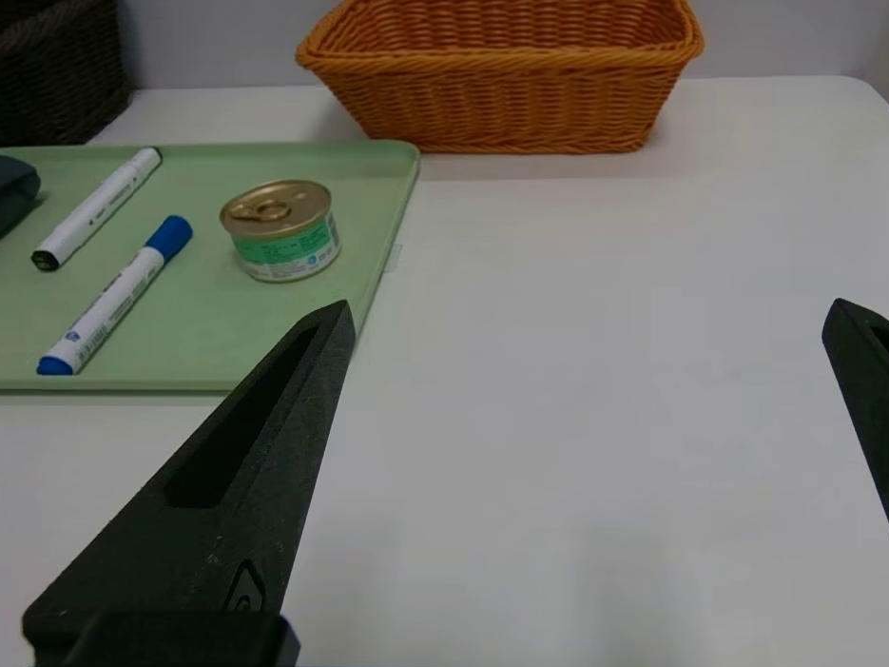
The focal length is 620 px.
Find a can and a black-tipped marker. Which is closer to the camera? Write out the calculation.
Can: at (281, 229), depth ≈ 35.3 cm
Black-tipped marker: at (97, 205), depth ≈ 42.8 cm
Comparison: 35.3 < 42.8
Closer to the camera: can
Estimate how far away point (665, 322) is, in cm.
34.2
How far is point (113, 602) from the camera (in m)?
0.060
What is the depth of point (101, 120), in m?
0.560
